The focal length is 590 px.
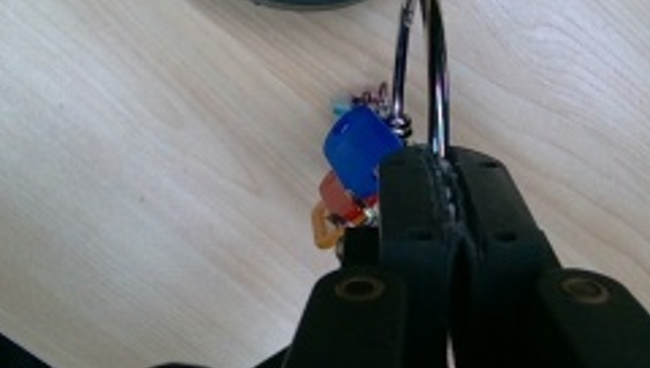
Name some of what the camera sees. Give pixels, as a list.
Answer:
- tags (356, 158)
- ring (434, 41)

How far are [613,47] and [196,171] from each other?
221 millimetres

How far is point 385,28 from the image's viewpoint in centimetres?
28.5

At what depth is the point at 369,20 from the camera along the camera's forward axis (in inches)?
11.19

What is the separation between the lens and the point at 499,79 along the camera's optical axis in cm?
29.2

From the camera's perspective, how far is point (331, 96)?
290mm

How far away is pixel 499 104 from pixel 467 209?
21.6 centimetres

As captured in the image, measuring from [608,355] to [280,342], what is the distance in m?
0.267

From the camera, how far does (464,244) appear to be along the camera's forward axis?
0.278 feet

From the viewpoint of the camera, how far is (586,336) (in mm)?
61

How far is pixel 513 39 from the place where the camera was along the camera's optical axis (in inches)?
11.35

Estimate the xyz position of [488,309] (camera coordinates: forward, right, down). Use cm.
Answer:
(8.0, 2.3, 1.7)

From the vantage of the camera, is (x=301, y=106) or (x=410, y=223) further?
(x=301, y=106)

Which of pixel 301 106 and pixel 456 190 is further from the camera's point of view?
pixel 301 106

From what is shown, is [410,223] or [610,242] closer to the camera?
[410,223]

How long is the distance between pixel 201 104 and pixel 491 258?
0.230 meters

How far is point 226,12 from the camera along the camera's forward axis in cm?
28.1

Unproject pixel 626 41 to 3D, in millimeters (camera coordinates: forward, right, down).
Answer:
(291, 158, -74)
